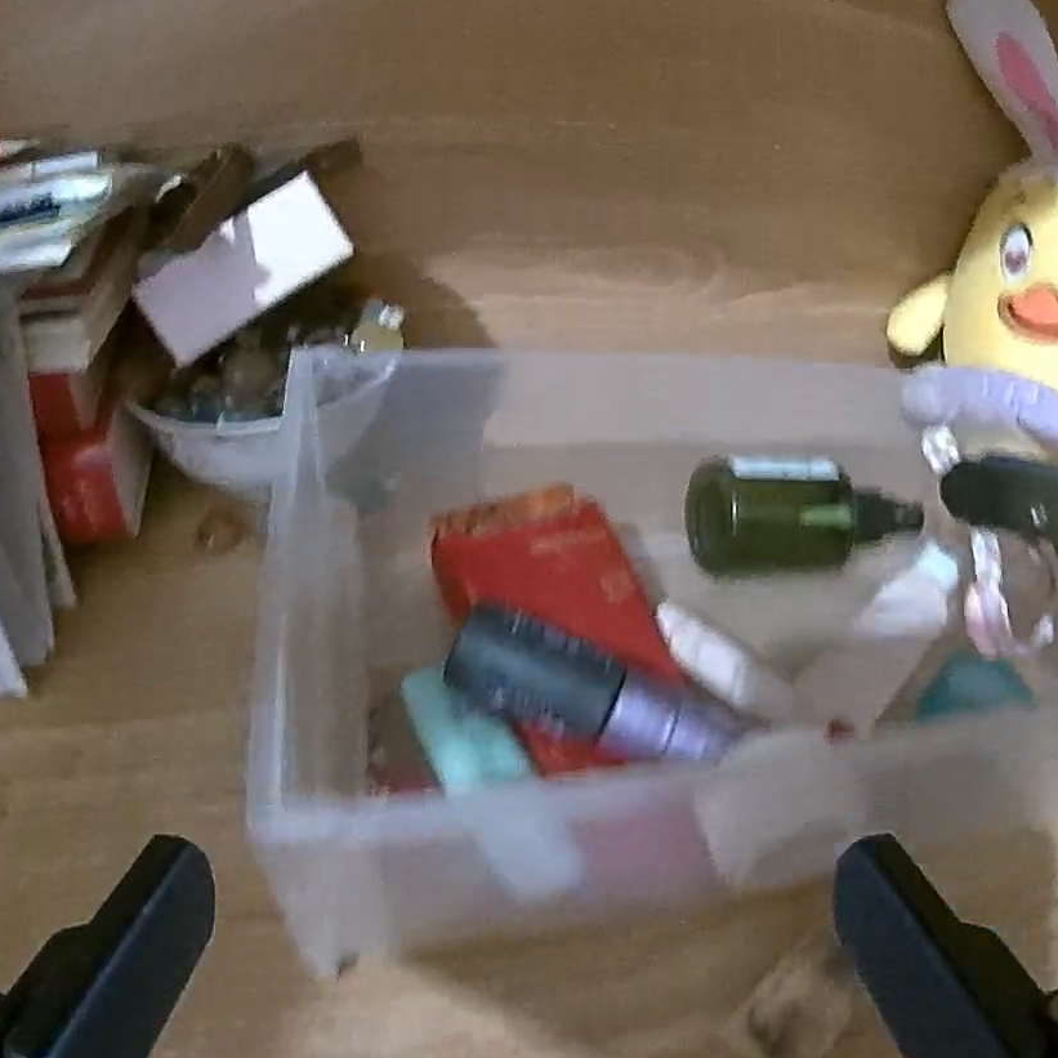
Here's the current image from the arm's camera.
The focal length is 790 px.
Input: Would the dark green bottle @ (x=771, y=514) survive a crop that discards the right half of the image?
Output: no
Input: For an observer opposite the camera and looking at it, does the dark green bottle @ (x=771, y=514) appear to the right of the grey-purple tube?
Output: no
